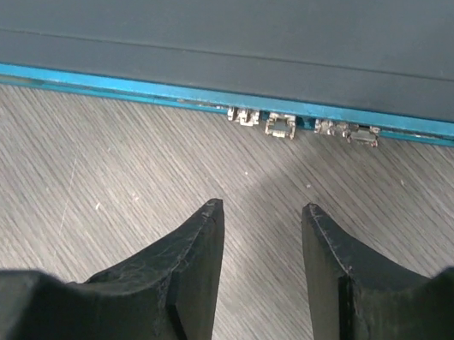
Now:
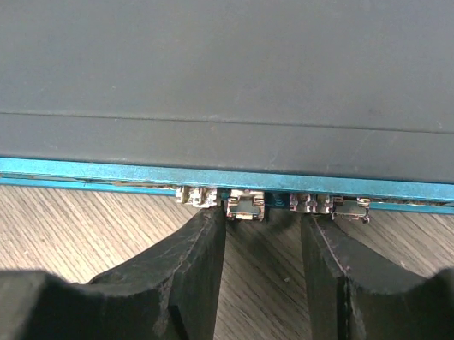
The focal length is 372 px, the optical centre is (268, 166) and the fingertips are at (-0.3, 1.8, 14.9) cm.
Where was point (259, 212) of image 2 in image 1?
[290, 131]
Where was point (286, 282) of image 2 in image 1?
[307, 188]
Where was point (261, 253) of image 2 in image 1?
[289, 163]
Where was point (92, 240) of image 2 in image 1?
[159, 144]
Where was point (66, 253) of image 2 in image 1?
[139, 153]
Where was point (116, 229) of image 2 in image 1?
[177, 137]
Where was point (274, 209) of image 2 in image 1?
[303, 130]
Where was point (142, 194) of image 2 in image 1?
[198, 111]
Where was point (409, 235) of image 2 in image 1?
[411, 160]
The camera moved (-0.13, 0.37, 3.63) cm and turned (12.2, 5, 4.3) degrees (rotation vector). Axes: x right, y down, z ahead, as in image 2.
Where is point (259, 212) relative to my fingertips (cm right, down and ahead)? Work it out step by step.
In image 1: (290, 131)
Lens distortion: small
Without the rotation = (290, 131) rotated by (-12.2, -5, -4.3) degrees = (258, 210)
Shift in y = 210 - 212 = -2 px, too small to triangulate
Depth ≈ 12.9 cm
Right of the camera = (x - centre x) × depth / focal length = (259 - 268) × 12.9 / 372 = -0.3 cm
Down from the camera = (y - centre y) × depth / focal length = (212 - 166) × 12.9 / 372 = 1.6 cm
From the fingertips = (right, down, depth) - fingertips = (-0.3, 1.6, 12.9) - (-0.3, 1.8, 14.9) = (0.0, -0.2, -2.0) cm
Between the fingers? maybe
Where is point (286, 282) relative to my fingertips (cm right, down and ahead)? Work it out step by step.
In image 1: (307, 188)
Lens distortion: small
Without the rotation = (307, 188) rotated by (-12.2, -5, -4.3) degrees = (280, 267)
Shift in y = 267 - 282 = -15 px
Pixels from centre = 267 - 166 = 101 px
Depth = (focal length × move down - pixels from centre × move ahead) / shift = (372 × 0.37 - 101 × 3.63) / (-15) = (137.64 - 366.63) / (-15) = -228.99 / (-15) = 15.3 cm
Right of the camera = (x - centre x) × depth / focal length = (286 - 268) × 15.3 / 372 = 0.7 cm
Down from the camera = (y - centre y) × depth / focal length = (282 - 166) × 15.3 / 372 = 4.8 cm
From the fingertips = (right, down, depth) - fingertips = (0.7, 4.8, 15.3) - (-0.3, 1.8, 14.9) = (1.0, 3.0, 0.4) cm
Between the fingers? no
